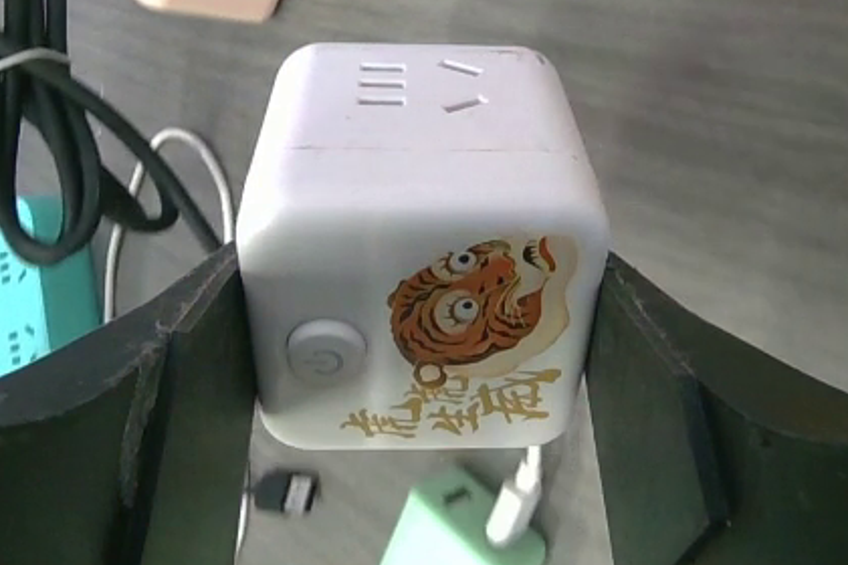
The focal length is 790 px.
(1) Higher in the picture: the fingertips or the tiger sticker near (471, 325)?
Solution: In the picture, the fingertips appear higher than the tiger sticker near (471, 325).
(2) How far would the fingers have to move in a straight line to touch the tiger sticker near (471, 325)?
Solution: It measures 1.0in.
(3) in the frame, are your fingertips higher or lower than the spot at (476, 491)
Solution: In the frame, the fingertips appear higher than the spot at (476, 491).
